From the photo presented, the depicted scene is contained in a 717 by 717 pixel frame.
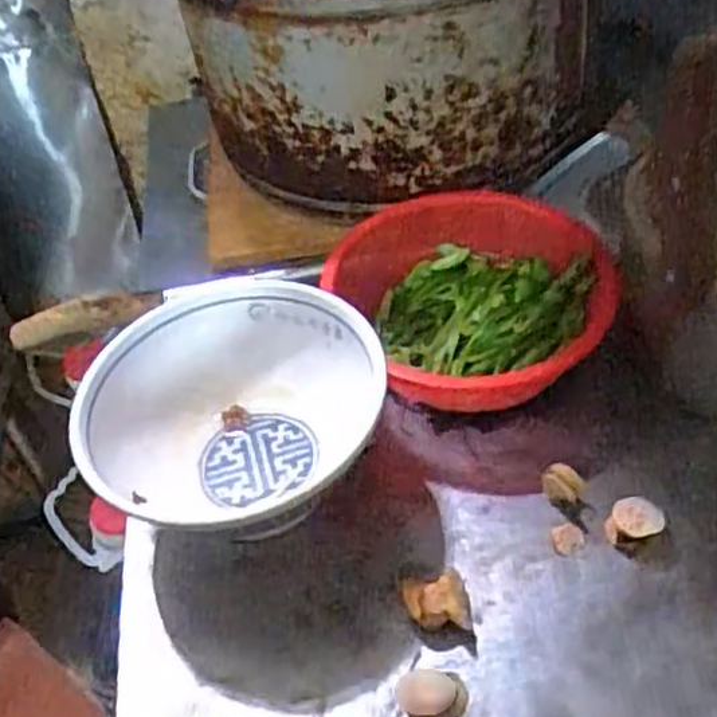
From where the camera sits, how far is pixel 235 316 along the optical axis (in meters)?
0.62

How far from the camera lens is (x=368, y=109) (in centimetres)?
67.9

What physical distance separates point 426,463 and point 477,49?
0.32m

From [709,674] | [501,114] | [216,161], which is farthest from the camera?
[216,161]

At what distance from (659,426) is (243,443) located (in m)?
0.28

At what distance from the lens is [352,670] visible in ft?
1.67

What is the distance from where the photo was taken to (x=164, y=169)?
1.09 metres

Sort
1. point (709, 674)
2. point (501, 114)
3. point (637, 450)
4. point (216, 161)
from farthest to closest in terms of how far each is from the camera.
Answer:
1. point (216, 161)
2. point (501, 114)
3. point (637, 450)
4. point (709, 674)

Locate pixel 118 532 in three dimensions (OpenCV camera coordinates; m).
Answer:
(-0.266, 0.192, 0.963)

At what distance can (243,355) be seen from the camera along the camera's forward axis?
619 mm

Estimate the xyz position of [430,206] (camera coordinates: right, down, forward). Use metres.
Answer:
(0.060, -0.127, 0.706)

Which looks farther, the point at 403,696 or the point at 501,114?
the point at 501,114

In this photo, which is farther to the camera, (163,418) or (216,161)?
(216,161)

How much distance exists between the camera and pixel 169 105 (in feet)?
3.34

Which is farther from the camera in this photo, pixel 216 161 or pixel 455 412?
pixel 216 161

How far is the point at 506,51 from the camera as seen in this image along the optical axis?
65.1 centimetres

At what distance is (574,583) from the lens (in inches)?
21.05

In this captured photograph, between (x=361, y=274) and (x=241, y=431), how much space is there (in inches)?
7.20

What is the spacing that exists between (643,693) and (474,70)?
1.474 ft

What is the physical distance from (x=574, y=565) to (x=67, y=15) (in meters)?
0.84

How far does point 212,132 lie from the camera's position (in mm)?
815

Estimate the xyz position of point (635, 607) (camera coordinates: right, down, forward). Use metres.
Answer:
(0.163, 0.146, 0.516)

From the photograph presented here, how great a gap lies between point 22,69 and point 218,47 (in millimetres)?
481
